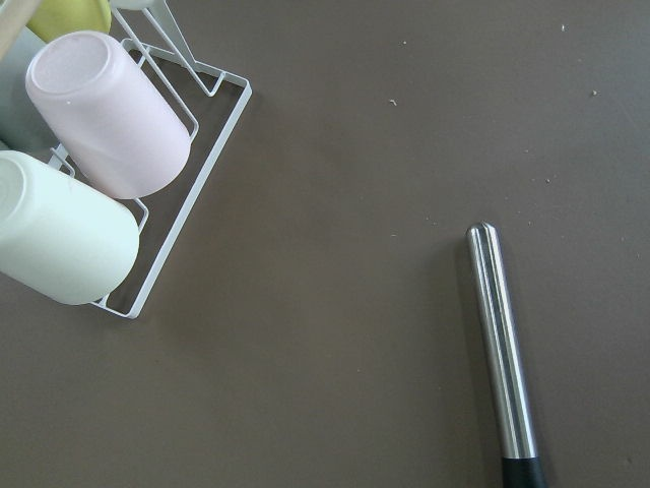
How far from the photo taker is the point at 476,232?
0.372 metres

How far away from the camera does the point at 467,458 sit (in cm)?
34.4

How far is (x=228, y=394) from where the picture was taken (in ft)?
1.191

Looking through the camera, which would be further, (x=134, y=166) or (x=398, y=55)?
(x=398, y=55)

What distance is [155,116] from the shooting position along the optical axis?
289mm

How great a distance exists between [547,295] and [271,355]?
0.223m

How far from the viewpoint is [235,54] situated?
0.444 m

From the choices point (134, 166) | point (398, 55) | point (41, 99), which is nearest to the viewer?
point (41, 99)

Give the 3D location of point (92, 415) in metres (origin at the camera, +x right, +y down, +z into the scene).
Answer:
(-0.179, 0.130, 0.364)

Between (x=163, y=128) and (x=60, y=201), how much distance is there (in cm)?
7.8

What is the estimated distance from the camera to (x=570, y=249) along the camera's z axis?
1.252ft

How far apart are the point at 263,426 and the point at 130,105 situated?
0.792 ft

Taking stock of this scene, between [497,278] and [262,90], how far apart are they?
0.858ft

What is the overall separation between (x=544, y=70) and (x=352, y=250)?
24.1cm

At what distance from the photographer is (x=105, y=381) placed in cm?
37.0

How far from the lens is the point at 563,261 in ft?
1.244

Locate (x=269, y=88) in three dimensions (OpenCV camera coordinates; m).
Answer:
(-0.051, -0.144, 0.433)

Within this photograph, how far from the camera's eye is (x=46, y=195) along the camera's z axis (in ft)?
0.795

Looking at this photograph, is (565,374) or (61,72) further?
(565,374)

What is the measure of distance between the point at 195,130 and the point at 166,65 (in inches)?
3.16

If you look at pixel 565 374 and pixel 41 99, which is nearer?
pixel 41 99

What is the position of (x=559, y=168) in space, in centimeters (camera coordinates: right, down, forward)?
(19.8, -6.7, 40.0)

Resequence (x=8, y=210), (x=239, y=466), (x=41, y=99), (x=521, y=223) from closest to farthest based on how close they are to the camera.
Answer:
(x=8, y=210) → (x=41, y=99) → (x=239, y=466) → (x=521, y=223)
